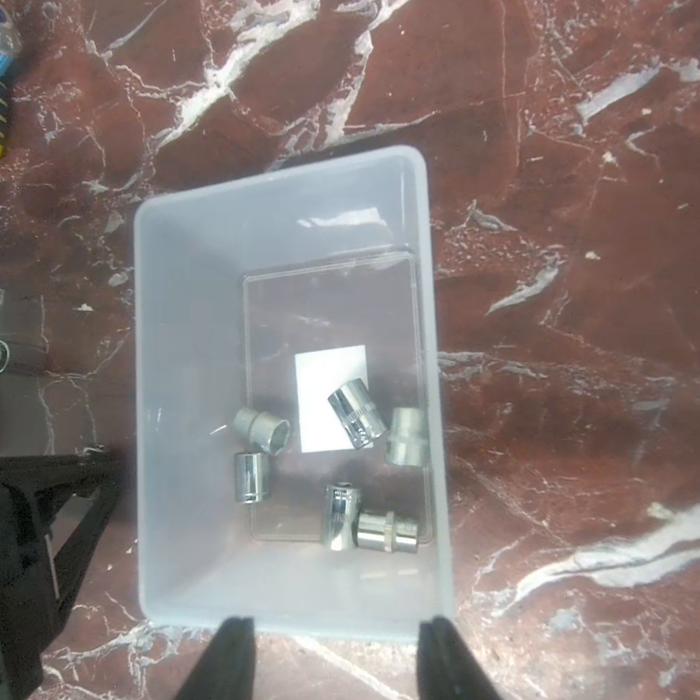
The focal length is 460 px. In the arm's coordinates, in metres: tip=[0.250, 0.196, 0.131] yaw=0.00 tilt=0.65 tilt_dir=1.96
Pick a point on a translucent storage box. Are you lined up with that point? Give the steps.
Translucent storage box: at (185, 327)
Where the gripper would land if lowered straight down: (402, 540)
Error right in the picture ≈ -0.086 m
Error up in the picture ≈ 0.082 m
Picture right, in the arm's axes = (cos(yaw), sin(yaw)) = (cos(0.00), sin(0.00)) = (1.000, 0.000)
Picture up, in the arm's axes = (-sin(yaw), cos(yaw)) = (0.000, 1.000)
Move = error right × picture right + error up × picture up = -0.086 × (1.000, 0.000) + 0.082 × (0.000, 1.000) = (-0.086, 0.082) m
Goal = tip + move = (0.250, 0.196) + (-0.086, 0.082) = (0.164, 0.278) m
Distance to move = √((-0.086)² + 0.082²) = 0.119 m
Lined up (within 0.02 m)? 0.119 ≥ 0.02, so no
